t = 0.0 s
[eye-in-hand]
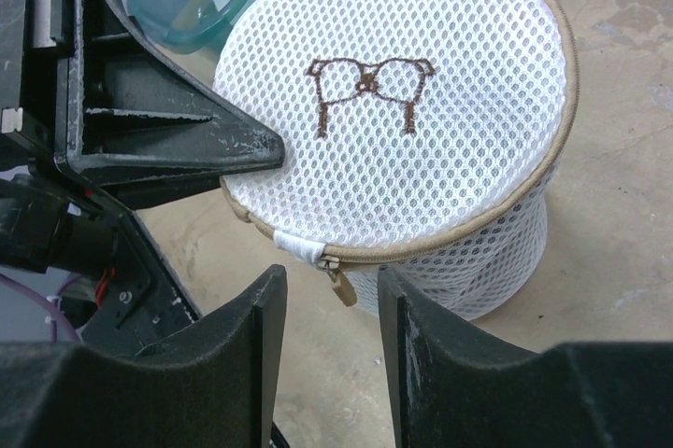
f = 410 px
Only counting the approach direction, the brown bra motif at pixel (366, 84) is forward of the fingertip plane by seventy-nine millimetres.
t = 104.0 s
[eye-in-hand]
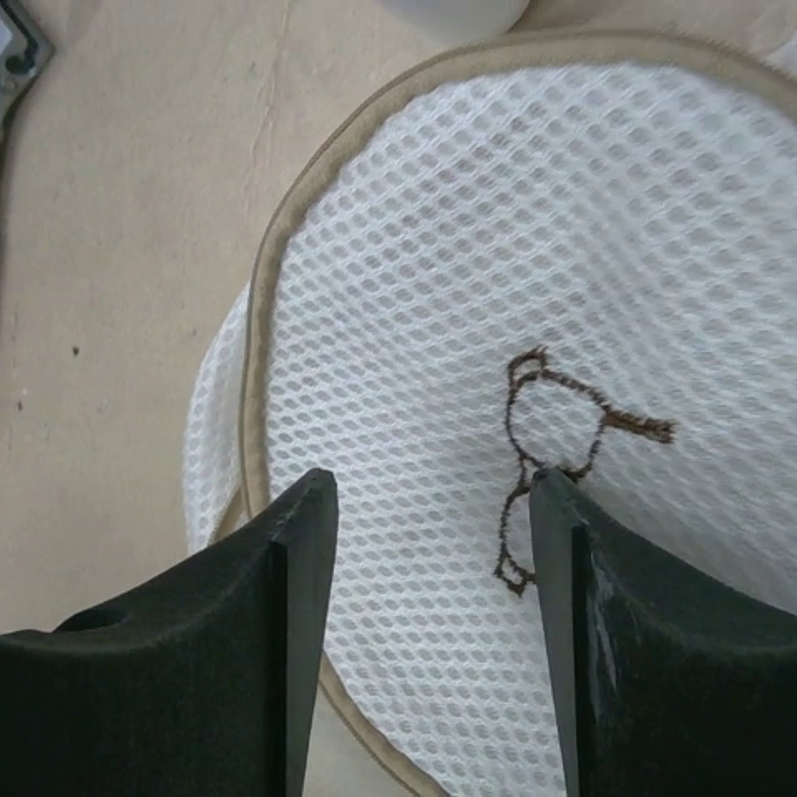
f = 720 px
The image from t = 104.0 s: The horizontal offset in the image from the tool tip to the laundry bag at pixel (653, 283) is thirty-nine millimetres to the right.
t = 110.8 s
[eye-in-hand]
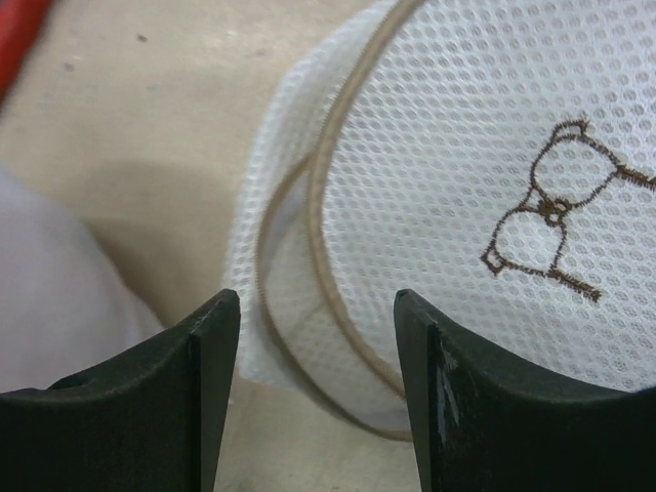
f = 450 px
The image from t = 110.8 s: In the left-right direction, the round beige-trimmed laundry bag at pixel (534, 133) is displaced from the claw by seventy-two millimetres to the right.
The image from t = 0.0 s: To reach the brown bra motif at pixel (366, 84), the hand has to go right.
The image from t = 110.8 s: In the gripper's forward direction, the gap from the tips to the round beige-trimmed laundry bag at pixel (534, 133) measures thirty-nine millimetres.
